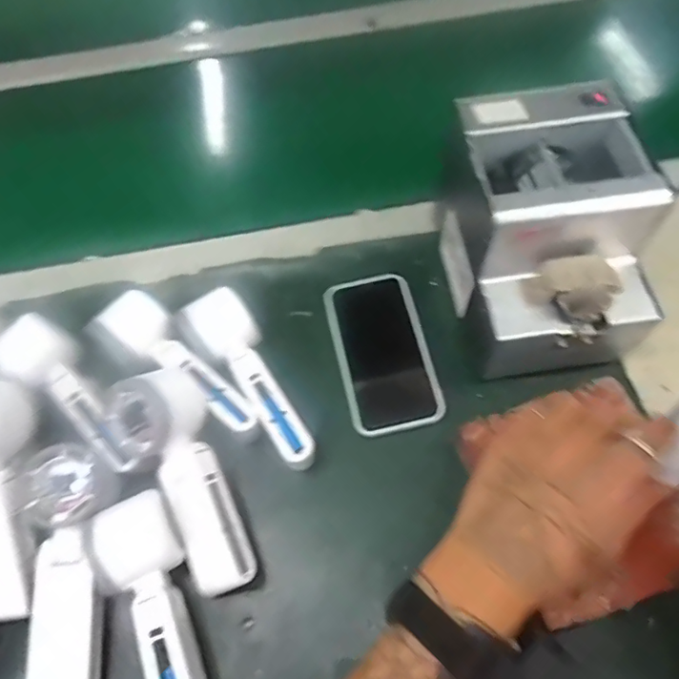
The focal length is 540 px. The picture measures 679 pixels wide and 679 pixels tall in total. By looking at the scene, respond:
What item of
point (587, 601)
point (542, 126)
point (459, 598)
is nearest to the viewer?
point (459, 598)

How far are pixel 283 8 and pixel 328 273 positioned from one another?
88.1 cm

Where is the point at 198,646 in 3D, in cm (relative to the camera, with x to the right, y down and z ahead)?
(-9.7, 21.2, 37.5)

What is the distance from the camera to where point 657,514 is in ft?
1.195

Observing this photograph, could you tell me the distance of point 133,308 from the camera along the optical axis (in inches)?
17.60

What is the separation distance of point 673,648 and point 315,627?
0.244 metres

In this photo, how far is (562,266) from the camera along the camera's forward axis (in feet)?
1.276

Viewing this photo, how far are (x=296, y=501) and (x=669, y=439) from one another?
0.878 feet

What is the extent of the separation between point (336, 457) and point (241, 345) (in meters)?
0.119

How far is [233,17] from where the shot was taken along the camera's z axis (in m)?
1.176

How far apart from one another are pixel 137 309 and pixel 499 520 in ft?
1.050

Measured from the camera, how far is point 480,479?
0.343 meters

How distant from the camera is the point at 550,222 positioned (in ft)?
1.202

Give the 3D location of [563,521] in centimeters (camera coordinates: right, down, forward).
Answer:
(12.4, 10.1, 30.1)

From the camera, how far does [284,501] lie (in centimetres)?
42.1

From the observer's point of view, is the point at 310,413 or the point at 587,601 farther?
the point at 310,413

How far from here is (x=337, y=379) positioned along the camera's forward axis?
0.460m

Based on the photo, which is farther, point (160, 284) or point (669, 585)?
point (160, 284)

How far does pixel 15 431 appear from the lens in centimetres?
39.6

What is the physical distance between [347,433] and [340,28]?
1.816ft

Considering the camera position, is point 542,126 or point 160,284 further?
point 160,284

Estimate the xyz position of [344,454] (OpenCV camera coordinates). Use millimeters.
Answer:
(4, 91, 431)

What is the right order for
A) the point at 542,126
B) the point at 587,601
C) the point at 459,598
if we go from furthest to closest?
the point at 542,126
the point at 587,601
the point at 459,598
